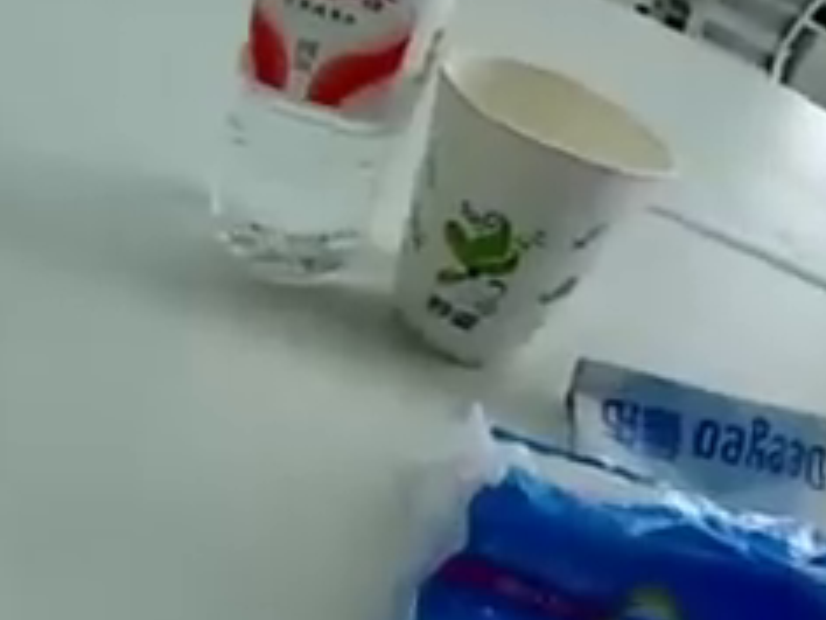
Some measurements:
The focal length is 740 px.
Question: With the camera held level facing south, which way from centre lies the white paper cup, east or west?
[A] west
[B] east
Answer: A

Question: In standard image coordinates, where y grows downward, which of the white paper cup or the crinkly blue plastic package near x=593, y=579 has the smaller y value?
[A] the crinkly blue plastic package
[B] the white paper cup
Answer: B

Question: If the robot shifts sideways to the camera's right, does it go away from or toward the white paper cup?
[A] toward
[B] away from
Answer: A

